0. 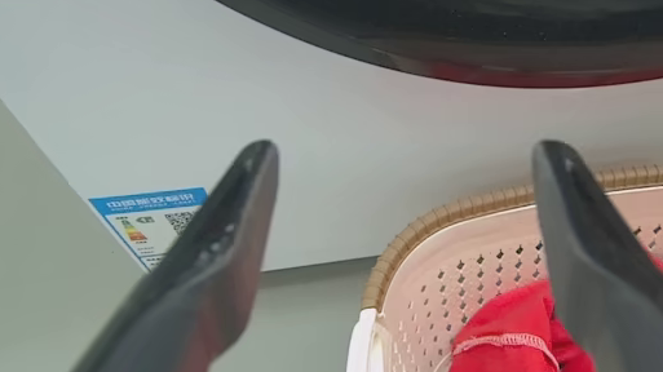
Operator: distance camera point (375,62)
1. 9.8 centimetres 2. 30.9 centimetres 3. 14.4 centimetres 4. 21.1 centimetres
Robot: 2
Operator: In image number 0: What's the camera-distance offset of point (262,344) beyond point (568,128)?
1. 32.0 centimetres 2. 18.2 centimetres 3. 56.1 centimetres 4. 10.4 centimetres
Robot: 4
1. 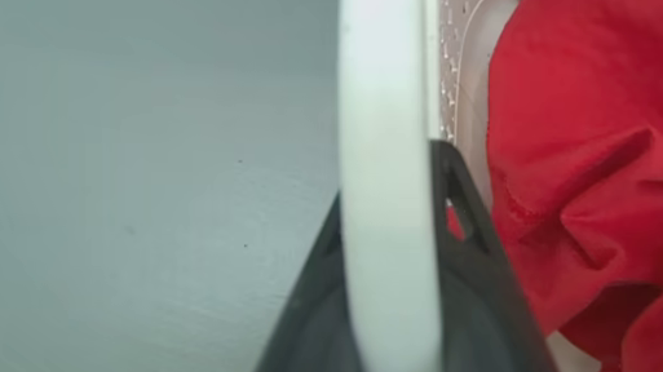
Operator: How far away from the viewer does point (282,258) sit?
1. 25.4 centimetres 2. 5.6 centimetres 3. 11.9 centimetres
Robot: 1
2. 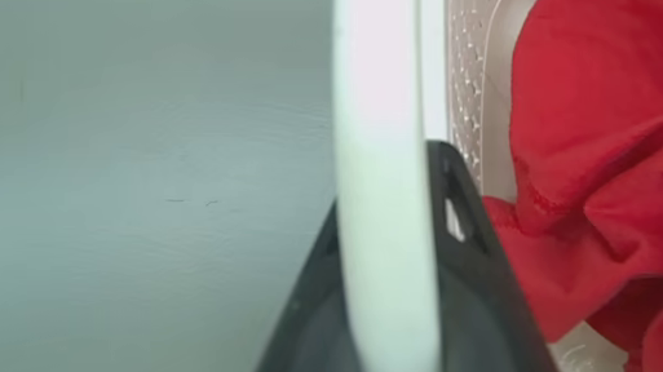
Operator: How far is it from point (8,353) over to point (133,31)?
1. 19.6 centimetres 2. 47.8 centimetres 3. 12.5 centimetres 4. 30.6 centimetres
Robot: 1
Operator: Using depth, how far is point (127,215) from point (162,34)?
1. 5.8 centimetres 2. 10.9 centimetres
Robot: 2
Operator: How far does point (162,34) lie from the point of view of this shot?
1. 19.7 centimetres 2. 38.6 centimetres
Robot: 2
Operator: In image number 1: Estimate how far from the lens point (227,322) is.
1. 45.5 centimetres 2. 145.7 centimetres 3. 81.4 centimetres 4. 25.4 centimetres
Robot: 4
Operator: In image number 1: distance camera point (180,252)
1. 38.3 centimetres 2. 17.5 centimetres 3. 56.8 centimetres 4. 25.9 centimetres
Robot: 4
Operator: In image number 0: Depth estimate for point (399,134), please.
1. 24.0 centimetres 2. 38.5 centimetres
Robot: 2
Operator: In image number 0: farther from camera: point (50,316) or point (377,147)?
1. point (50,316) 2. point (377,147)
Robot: 1
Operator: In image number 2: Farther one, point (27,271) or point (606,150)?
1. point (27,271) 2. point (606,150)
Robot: 1
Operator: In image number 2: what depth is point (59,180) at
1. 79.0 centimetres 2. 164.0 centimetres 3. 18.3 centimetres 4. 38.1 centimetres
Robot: 4
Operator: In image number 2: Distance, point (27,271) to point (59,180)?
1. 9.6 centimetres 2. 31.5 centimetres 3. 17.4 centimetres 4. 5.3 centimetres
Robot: 4
